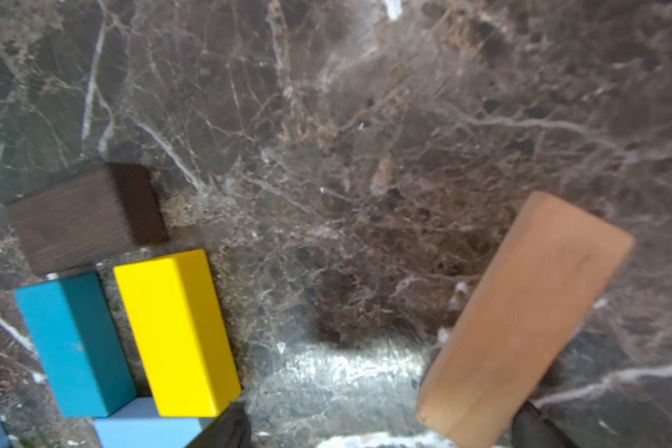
Q: To tow the bare-wood block at (92, 217) closer to the centre of the photo, which side of it should the rope be tied to, left or right?
A: right
Q: Could the gripper sweep through the whole left half of the photo and hit the light-blue crossbar block at (143, 438)?
A: yes
Q: Zoomed in at the bottom of this image and scrolling up, which of the bare-wood block at (92, 217) or the wood block at (66, 312) comes into view first?
A: the wood block
Q: If paint floods the photo upward from the bottom, does the bare-wood block at (92, 217) stay clear of it longer than the wood block at (66, 312)?
A: yes
